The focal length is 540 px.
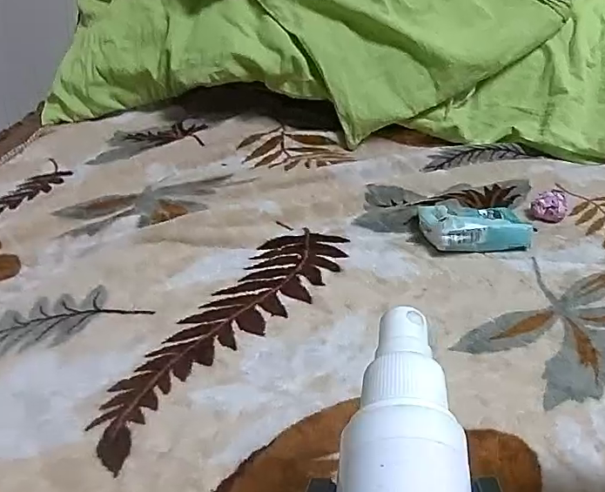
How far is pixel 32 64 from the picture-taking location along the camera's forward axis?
0.952m

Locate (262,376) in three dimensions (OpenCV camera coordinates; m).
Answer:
(-0.021, 0.065, 0.264)

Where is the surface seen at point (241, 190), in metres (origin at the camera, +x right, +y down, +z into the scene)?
(-0.054, -0.050, 0.469)

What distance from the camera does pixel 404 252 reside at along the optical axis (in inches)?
14.77

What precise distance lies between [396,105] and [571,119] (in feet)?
0.730

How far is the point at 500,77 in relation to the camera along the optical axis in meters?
0.614

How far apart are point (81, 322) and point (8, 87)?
2.999 feet

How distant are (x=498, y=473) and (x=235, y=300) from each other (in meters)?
0.184

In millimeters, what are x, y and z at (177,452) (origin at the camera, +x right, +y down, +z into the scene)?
(-57, 87, 218)

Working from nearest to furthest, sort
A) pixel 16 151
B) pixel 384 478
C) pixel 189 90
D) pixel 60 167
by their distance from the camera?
pixel 384 478 → pixel 60 167 → pixel 16 151 → pixel 189 90

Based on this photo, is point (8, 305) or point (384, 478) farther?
point (8, 305)

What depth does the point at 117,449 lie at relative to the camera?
0.219 metres

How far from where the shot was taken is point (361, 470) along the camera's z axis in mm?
100

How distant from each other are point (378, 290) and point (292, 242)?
0.262 ft

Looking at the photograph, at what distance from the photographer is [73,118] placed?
68.7 cm

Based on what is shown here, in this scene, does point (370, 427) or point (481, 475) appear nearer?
point (370, 427)

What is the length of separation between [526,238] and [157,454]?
29.2cm

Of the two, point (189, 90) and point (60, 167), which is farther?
point (189, 90)

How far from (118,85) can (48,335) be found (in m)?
0.463

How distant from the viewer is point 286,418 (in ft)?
0.775

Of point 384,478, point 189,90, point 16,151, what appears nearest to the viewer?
point 384,478

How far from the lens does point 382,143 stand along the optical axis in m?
0.590

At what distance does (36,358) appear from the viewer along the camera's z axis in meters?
0.280
